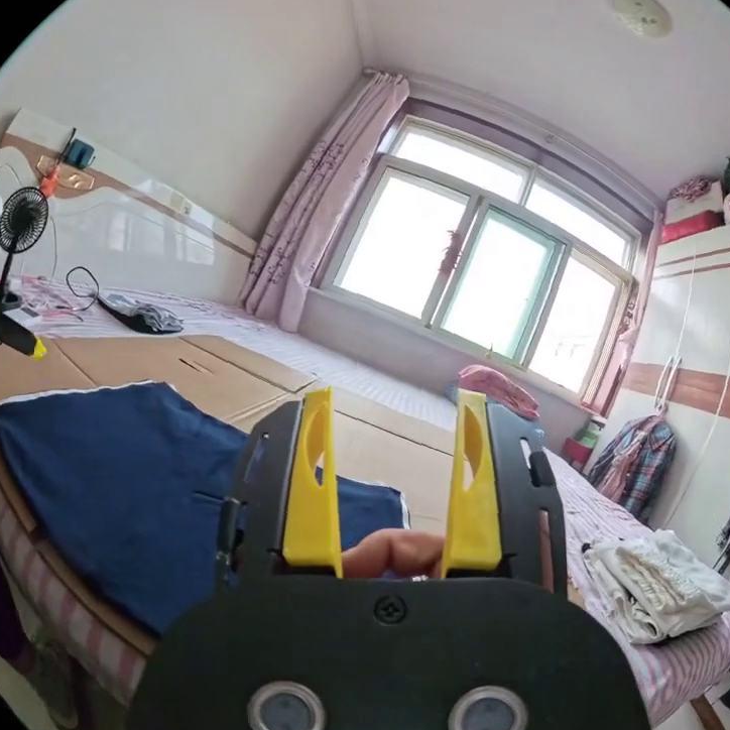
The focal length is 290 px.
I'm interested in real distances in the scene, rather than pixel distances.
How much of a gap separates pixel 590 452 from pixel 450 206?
341.1 centimetres

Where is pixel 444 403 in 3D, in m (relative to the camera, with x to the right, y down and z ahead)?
(0.715, 0.344, 2.479)

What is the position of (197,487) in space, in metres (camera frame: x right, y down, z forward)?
(-0.282, 0.195, 0.398)

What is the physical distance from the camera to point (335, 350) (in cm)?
317.9

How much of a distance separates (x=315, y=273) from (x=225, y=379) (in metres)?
2.591

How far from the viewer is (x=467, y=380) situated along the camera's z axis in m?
2.463

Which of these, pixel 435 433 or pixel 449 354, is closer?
pixel 435 433

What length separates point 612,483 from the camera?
1671 millimetres

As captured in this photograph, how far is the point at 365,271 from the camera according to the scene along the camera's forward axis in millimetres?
3445

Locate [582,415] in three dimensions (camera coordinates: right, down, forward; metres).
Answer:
(2.644, 0.573, 2.805)

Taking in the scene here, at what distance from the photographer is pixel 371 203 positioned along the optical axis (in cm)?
340.5

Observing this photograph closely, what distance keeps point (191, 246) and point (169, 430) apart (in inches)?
86.70

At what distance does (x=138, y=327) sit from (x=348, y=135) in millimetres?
3250

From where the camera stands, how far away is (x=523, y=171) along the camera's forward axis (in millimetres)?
3063

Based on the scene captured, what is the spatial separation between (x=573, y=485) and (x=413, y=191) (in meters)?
3.675

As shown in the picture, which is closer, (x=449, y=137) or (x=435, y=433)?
(x=435, y=433)

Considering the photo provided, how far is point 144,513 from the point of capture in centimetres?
29.6

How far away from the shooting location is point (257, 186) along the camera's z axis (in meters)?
2.578

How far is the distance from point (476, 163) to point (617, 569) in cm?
438.6

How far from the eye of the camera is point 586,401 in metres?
3.039

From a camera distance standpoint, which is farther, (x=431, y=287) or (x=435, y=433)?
(x=431, y=287)
